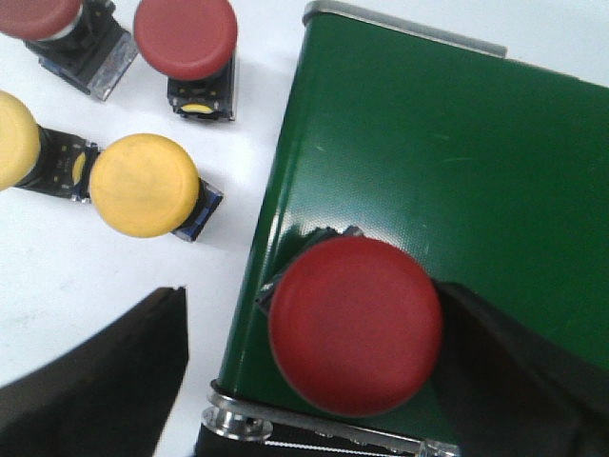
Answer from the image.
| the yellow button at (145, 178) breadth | 3.7 centimetres |
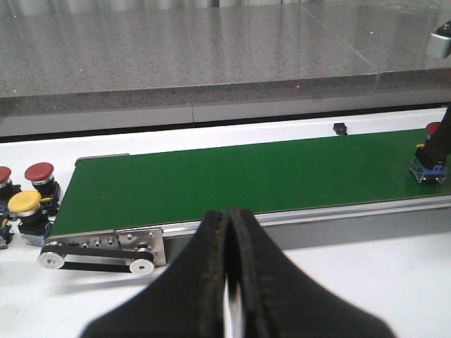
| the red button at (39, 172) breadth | 3.7 centimetres |
